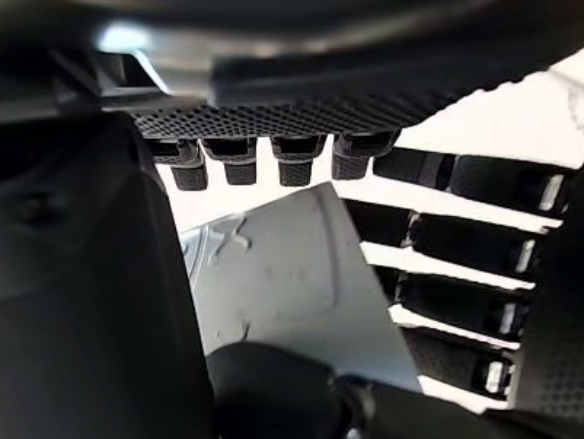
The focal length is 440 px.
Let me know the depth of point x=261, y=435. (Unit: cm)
7.6 centimeters
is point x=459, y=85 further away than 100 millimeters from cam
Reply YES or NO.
NO
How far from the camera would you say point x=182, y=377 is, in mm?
65 millimeters
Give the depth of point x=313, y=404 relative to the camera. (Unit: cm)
7.2 centimeters
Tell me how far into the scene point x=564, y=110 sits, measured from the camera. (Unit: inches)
25.6 inches
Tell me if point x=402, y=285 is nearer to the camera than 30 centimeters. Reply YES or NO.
YES
